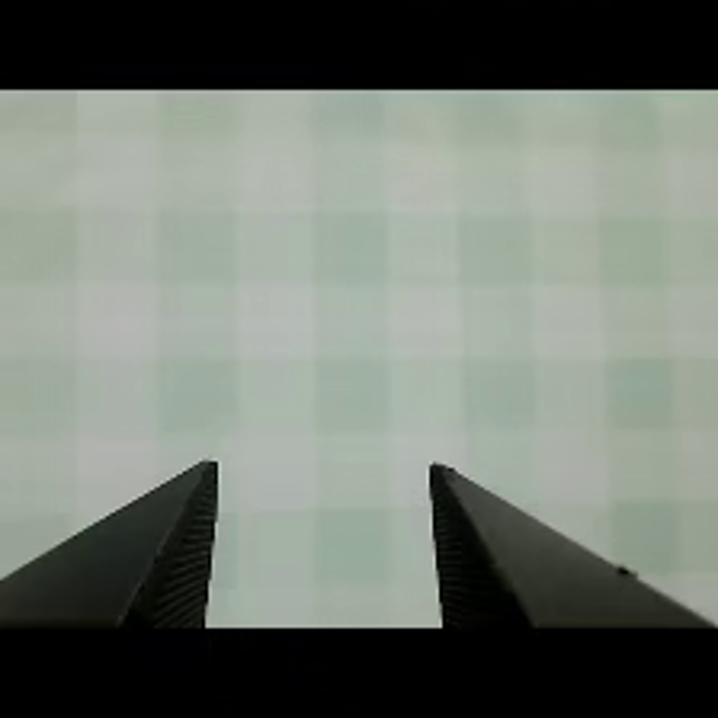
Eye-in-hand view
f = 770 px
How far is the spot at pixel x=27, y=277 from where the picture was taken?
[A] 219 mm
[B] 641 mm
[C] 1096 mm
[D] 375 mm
D
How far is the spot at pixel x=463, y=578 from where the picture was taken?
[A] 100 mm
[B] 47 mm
A
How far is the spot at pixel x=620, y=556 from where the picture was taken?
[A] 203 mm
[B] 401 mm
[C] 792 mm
B
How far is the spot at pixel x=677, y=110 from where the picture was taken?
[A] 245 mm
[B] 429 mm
B
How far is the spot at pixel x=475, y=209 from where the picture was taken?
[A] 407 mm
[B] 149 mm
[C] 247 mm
A
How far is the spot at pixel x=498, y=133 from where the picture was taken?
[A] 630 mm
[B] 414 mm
B
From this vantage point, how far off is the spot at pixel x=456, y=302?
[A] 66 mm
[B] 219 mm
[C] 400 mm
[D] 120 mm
C
